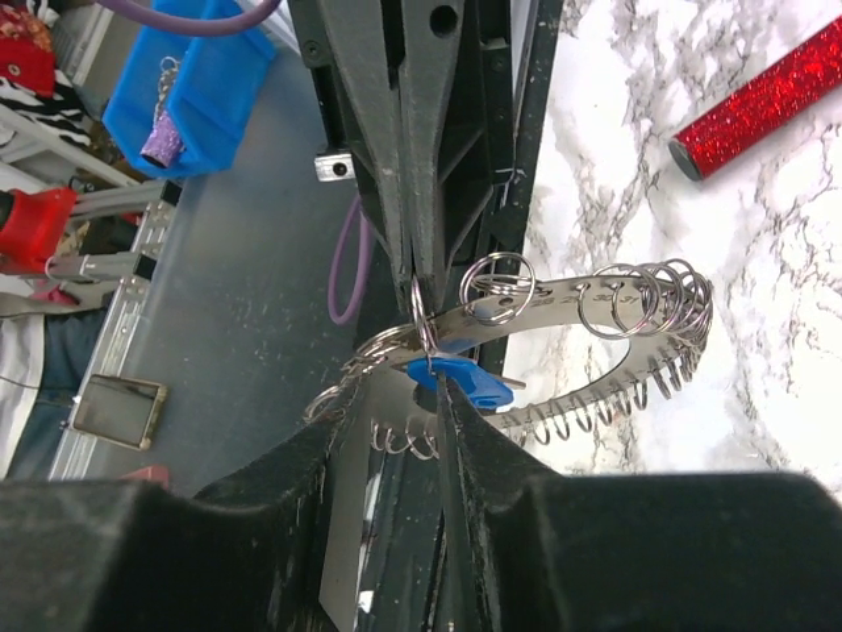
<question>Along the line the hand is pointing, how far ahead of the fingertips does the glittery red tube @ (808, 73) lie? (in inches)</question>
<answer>Approx. 10.3 in.</answer>
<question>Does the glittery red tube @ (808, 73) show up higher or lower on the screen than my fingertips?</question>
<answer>The glittery red tube @ (808, 73) is higher in the frame.</answer>
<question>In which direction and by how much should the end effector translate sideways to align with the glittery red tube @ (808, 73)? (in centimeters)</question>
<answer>Roughly 26.4 cm right.</answer>
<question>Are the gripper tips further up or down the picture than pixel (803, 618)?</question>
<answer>In the picture, the gripper tips appear further up.</answer>
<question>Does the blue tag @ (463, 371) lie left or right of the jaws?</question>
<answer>Right!</answer>
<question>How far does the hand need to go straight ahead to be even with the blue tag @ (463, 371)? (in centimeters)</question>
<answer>That'd be 0.7 cm.</answer>
